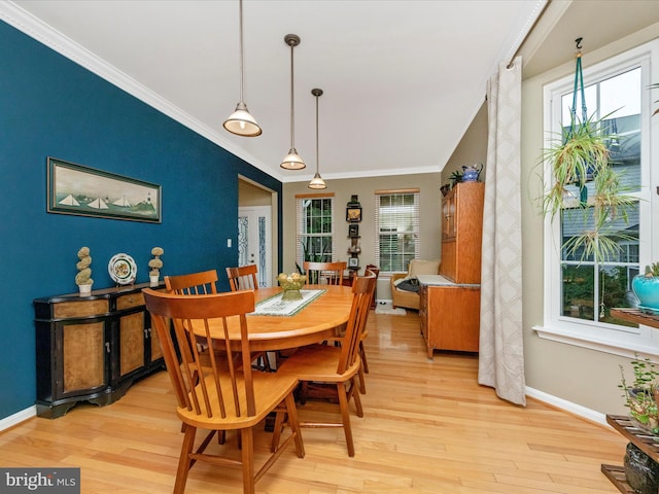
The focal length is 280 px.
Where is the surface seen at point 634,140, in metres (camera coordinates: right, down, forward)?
(1.86, -0.65, 1.69)

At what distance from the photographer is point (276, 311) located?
169 centimetres

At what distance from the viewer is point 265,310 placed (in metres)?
1.72

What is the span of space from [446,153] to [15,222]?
4.99m

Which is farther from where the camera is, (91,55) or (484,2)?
(91,55)

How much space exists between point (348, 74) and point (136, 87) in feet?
6.48

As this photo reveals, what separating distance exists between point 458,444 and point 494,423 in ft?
1.24

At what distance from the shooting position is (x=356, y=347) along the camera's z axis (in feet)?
5.36

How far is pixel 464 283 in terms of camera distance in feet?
9.14

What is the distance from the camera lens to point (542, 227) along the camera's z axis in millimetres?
2088

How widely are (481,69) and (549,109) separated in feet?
2.20

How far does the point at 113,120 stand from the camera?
95.0 inches

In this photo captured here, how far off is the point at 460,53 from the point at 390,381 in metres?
2.72

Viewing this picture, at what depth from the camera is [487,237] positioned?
7.35 ft

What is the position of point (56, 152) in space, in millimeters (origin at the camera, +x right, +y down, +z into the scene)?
(-1993, -687, 2020)

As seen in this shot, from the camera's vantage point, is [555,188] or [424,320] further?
[424,320]

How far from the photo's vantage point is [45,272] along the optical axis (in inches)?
76.9

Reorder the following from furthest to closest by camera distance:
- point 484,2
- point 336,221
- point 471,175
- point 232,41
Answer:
point 336,221 → point 471,175 → point 232,41 → point 484,2

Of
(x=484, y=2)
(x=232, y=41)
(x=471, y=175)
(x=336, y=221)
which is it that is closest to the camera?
(x=484, y=2)

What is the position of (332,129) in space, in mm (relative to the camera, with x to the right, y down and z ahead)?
(33, -1519, 3570)

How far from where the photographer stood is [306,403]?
2037mm

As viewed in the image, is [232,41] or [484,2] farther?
[232,41]

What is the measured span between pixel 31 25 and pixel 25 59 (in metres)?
0.23
